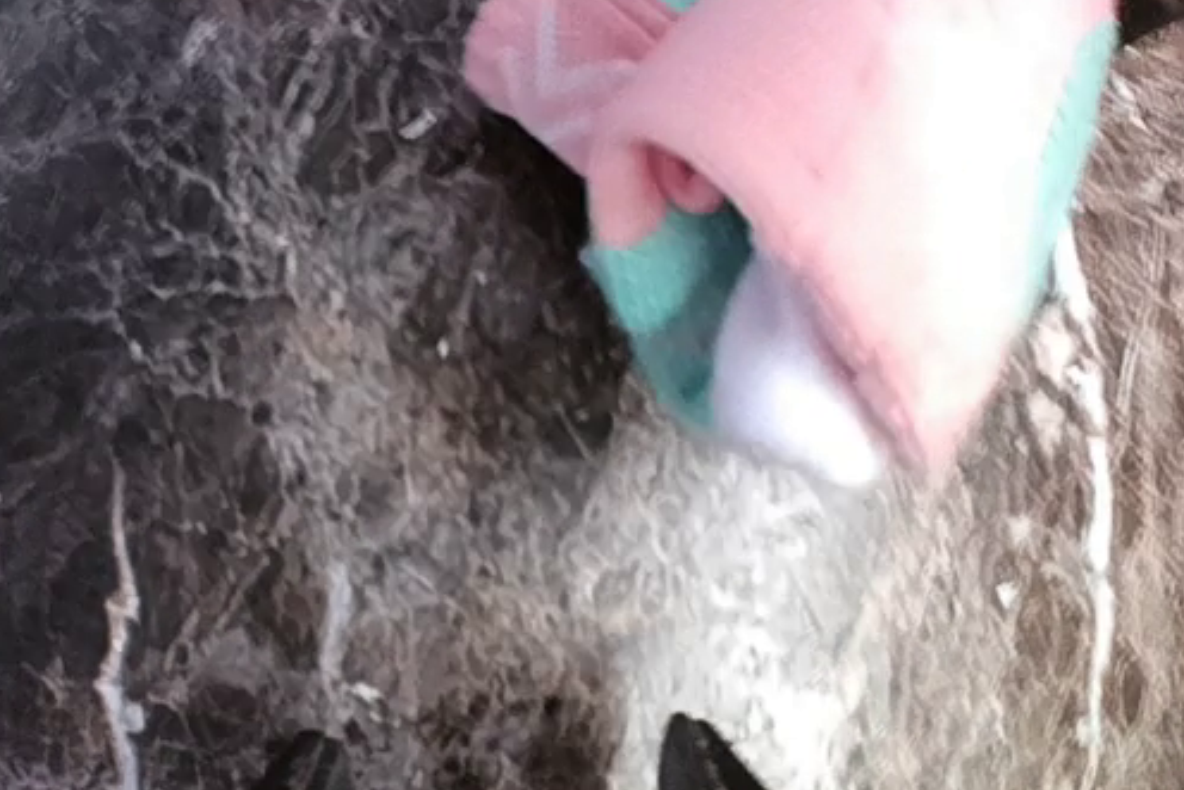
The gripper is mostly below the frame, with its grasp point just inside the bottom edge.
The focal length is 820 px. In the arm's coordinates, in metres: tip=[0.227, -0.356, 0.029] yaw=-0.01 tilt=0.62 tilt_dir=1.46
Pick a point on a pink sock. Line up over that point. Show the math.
Pink sock: at (886, 113)
Spot straight below the gripper: (494, 729)
Offset right in the image: about 0.031 m
Offset up in the image: about 0.064 m
Image right, in the arm's axes = (cos(yaw), sin(yaw)) = (cos(-0.01), sin(-0.01)) = (1.000, -0.010)
Image up, in the arm's axes = (-sin(yaw), cos(yaw)) = (0.010, 1.000)
Move = offset right * image right + offset up * image up = 0.031 * (1.000, -0.010) + 0.064 * (0.010, 1.000) = (0.032, 0.064) m
Goal = tip + move = (0.227, -0.356) + (0.032, 0.064) = (0.259, -0.292) m
Length of the move = sqrt(0.032^2 + 0.064^2) = 0.072 m
Already lined up (within 0.02 m)? 0.072 >= 0.02, so no
